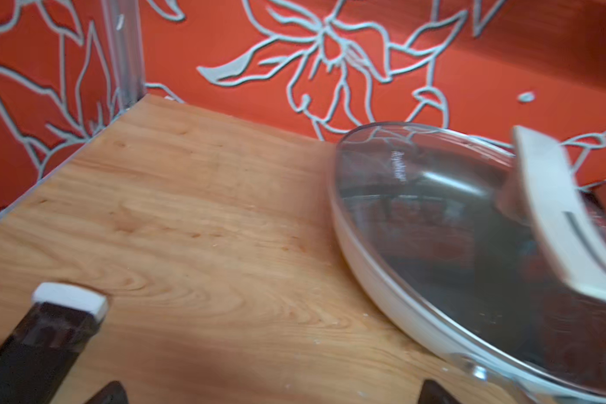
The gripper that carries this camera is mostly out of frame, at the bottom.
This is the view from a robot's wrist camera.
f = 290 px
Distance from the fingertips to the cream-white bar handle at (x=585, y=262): 0.177 m.
